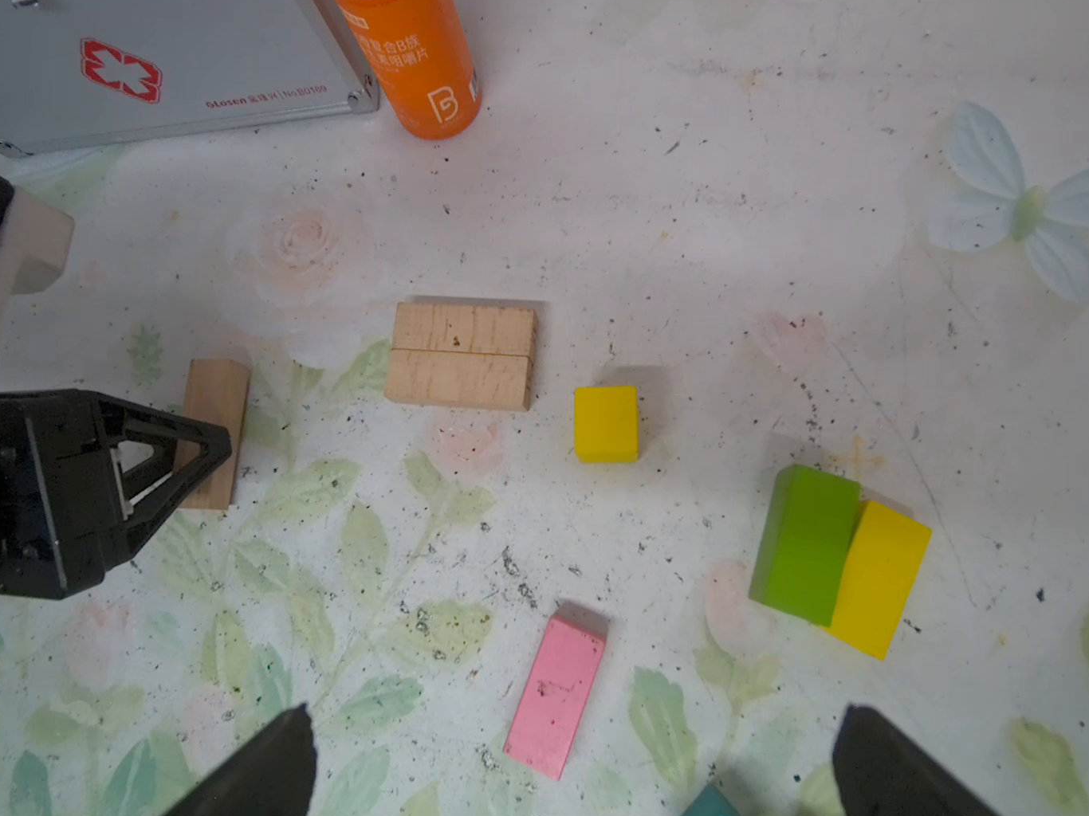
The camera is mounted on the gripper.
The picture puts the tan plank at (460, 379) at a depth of 27.6 cm.
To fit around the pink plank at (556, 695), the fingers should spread 2.7 cm.
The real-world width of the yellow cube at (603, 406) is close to 3.0 cm.
